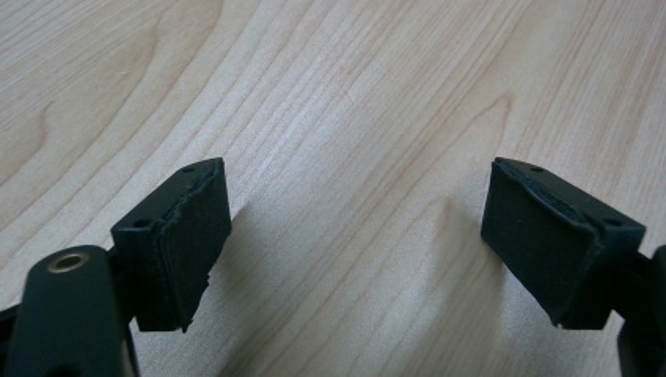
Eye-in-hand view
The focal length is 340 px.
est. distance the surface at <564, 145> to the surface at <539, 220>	2 inches
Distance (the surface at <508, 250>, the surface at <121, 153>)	5 inches
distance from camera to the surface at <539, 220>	3 inches
